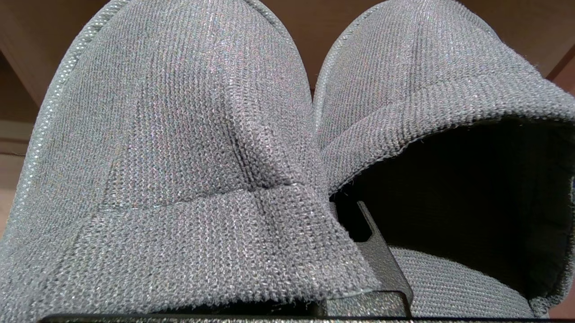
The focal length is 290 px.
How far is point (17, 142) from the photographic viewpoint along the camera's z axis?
85.9cm

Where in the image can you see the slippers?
(179, 148)

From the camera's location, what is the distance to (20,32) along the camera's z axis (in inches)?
25.33

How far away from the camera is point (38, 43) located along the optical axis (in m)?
0.691

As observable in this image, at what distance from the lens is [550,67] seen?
613mm
